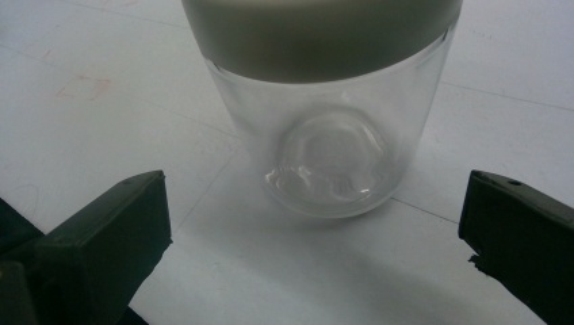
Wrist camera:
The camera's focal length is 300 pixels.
**Question:** Camera distance of the surface at (225, 107) in centimetres? Tell me briefly.
**Answer:** It's roughly 21.3 centimeters from the lens.

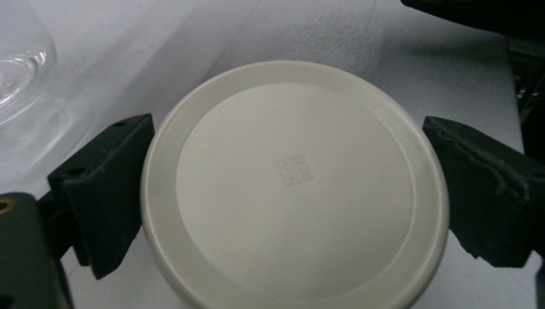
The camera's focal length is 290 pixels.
**Question:** Camera distance of the surface at (168, 59) in centimetres? Tell me briefly.
**Answer:** It's roughly 20.7 centimeters from the lens.

